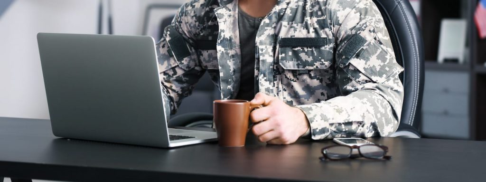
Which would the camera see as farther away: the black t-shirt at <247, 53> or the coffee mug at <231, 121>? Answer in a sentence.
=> I'd go with the black t-shirt.
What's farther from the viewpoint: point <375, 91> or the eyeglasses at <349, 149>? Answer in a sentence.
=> It would be point <375, 91>.
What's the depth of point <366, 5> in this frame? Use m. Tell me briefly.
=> Roughly 2.20 metres.
